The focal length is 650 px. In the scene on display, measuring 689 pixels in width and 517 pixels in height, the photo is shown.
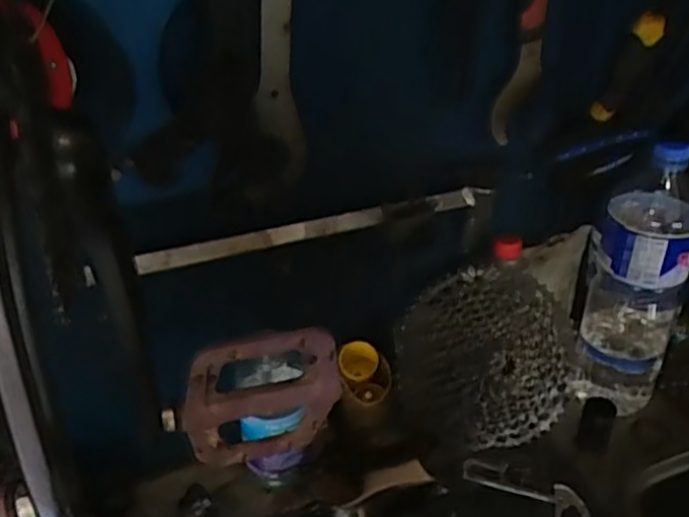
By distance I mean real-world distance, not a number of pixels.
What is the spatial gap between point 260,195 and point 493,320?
28.3cm

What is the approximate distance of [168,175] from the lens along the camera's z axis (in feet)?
1.68

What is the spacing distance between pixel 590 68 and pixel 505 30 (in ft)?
0.47

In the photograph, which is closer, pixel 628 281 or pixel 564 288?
pixel 628 281

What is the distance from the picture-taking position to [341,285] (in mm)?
640

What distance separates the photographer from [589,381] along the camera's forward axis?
75.7cm

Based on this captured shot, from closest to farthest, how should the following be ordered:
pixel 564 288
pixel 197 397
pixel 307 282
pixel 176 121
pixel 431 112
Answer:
pixel 197 397 < pixel 176 121 < pixel 307 282 < pixel 431 112 < pixel 564 288

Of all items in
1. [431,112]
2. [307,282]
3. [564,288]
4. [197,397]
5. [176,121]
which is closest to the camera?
[197,397]

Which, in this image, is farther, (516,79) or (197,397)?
(516,79)

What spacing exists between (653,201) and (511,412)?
0.873 feet

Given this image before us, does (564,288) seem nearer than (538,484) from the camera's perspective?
No

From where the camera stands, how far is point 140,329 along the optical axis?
0.32 meters

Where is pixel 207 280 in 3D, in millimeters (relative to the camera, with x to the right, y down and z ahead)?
(-119, 19, 568)

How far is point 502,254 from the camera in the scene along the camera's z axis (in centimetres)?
71.2

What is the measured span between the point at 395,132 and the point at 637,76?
26.1 centimetres

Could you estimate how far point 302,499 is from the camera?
0.64 m

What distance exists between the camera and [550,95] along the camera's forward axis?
0.66 m

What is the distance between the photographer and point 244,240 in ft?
1.88

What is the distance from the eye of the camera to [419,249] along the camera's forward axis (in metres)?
0.66

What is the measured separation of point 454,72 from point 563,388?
1.180 feet

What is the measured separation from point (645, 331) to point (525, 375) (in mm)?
191

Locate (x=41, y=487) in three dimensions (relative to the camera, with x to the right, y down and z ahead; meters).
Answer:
(-0.118, 0.089, 0.253)

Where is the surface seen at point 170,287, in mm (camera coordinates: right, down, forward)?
(-146, 24, 549)
